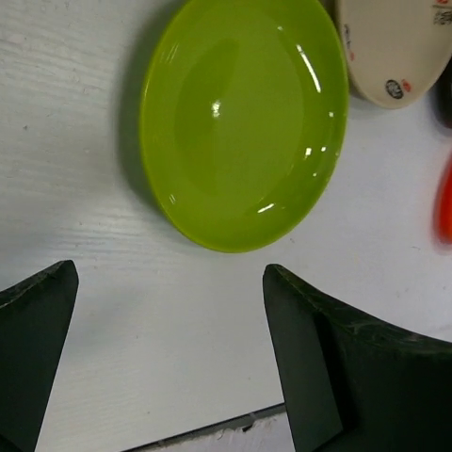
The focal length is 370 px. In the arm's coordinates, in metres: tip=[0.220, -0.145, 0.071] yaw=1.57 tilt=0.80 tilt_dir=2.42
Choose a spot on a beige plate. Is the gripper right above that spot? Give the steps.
Beige plate: pixel (400, 42)
Where the gripper would land: (108, 231)
Error right in the image ≈ 0.235 m
Error up in the image ≈ 0.110 m
Image right, in the arm's axes = (cos(yaw), sin(yaw)) = (cos(1.57), sin(1.57)) = (0.001, 1.000)
Image up, in the arm's axes = (-sin(yaw), cos(yaw)) = (-1.000, 0.001)
Move = error right × image right + error up × image up = 0.235 × (0.001, 1.000) + 0.110 × (-1.000, 0.001) = (-0.110, 0.235) m
Target = tip + move = (0.220, -0.145) + (-0.110, 0.235) = (0.110, 0.090) m
Distance to move = √((-0.110)² + 0.235²) = 0.259 m
Lined up (within 0.02 m)? 0.259 ≥ 0.02, so no
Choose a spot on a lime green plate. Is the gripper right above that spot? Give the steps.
Lime green plate: pixel (243, 108)
Where the gripper would land: (108, 231)
Error right in the image ≈ 0.083 m
Error up in the image ≈ 0.063 m
Image right, in the arm's axes = (cos(yaw), sin(yaw)) = (cos(1.57), sin(1.57)) = (0.001, 1.000)
Image up, in the arm's axes = (-sin(yaw), cos(yaw)) = (-1.000, 0.001)
Move = error right × image right + error up × image up = 0.083 × (0.001, 1.000) + 0.063 × (-1.000, 0.001) = (-0.063, 0.083) m
Target = tip + move = (0.220, -0.145) + (-0.063, 0.083) = (0.157, -0.062) m
Distance to move = √((-0.063)² + 0.083²) = 0.104 m
Lined up (within 0.02 m)? 0.104 ≥ 0.02, so no
